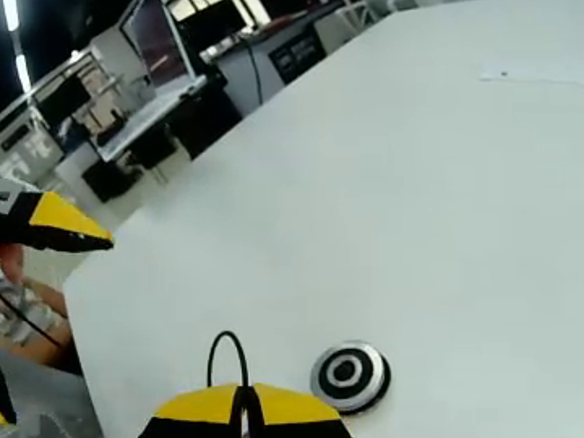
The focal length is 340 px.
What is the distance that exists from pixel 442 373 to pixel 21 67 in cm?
466.2

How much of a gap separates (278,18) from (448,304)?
2.822m

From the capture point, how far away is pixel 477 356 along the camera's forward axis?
160 millimetres

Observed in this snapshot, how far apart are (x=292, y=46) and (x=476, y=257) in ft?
6.460

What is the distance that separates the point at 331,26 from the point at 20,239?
2.190 meters

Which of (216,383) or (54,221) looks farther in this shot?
(216,383)

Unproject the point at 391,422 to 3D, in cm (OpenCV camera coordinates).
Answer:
(5.7, 10.8, 15.5)

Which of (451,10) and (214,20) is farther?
(214,20)

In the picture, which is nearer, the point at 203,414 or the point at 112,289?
the point at 203,414

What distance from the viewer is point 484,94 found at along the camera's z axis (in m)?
0.351

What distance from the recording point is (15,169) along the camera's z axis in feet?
10.543

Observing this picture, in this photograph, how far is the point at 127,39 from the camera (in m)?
3.625

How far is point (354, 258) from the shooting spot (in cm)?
26.0

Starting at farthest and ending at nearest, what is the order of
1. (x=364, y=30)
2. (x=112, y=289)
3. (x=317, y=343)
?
(x=364, y=30), (x=112, y=289), (x=317, y=343)

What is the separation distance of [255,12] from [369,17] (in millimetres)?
1586

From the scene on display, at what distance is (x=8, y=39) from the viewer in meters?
2.323

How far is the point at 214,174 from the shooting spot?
1.695ft

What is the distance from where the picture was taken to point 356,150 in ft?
1.252

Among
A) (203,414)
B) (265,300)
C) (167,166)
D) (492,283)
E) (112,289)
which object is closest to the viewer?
(203,414)

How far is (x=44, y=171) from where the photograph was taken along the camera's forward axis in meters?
3.402

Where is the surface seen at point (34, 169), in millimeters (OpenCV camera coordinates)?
(-3150, -619, 3336)

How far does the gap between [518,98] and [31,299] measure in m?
1.024

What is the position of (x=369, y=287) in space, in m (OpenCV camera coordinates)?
(0.055, 0.048, 0.233)
